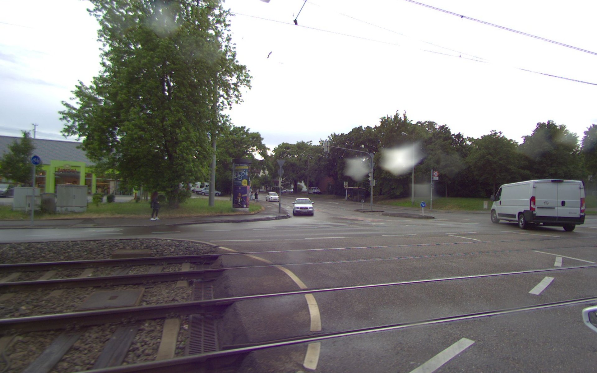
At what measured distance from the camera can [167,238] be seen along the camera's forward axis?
837cm

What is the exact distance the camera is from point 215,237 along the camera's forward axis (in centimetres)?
941

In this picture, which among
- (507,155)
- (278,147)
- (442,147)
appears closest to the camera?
(507,155)

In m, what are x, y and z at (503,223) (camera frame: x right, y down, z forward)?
(10.75, 1.76, 16.22)

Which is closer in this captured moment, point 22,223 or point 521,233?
point 521,233

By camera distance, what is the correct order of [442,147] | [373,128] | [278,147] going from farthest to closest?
[278,147], [373,128], [442,147]

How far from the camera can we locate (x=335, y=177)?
225 ft

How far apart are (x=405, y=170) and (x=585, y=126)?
2881 centimetres

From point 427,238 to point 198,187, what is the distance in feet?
198

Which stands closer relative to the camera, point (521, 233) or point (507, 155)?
point (521, 233)

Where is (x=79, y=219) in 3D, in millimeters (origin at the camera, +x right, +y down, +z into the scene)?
(-10918, 1468, 15086)

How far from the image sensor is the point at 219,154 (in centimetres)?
5699

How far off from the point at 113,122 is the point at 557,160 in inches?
1757

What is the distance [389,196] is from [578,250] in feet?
139

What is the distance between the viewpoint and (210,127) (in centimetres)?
2051

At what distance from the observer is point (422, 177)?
45.0 metres

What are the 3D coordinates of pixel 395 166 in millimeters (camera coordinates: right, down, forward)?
(15010, -3449, 48730)

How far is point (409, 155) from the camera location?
160 ft

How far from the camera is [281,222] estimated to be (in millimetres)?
15080

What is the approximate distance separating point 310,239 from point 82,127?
14714 millimetres

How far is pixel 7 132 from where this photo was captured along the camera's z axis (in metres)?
42.4

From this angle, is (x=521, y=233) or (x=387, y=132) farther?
(x=387, y=132)

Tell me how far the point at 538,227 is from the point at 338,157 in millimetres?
47840
